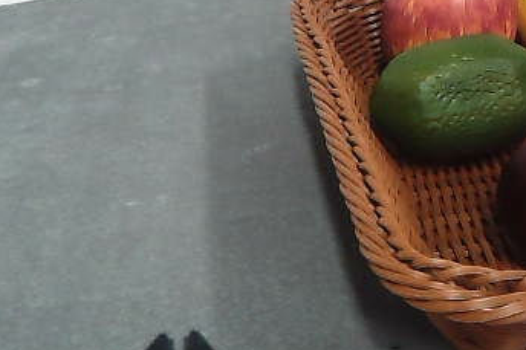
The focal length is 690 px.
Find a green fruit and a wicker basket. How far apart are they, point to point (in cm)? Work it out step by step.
Green fruit: at (465, 95), depth ≈ 30.7 cm
Wicker basket: at (407, 251), depth ≈ 21.2 cm
Offset across the image ≈ 8.2 cm
Depth offset = 30.7 − 21.2 = 9.5 cm
Total distance = √(offset across the image² + depth offset²) = √(8.2² + 9.5²) = 12.5 cm
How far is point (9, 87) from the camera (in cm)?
53.8
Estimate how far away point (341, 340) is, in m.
0.270
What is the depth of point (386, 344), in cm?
26.4
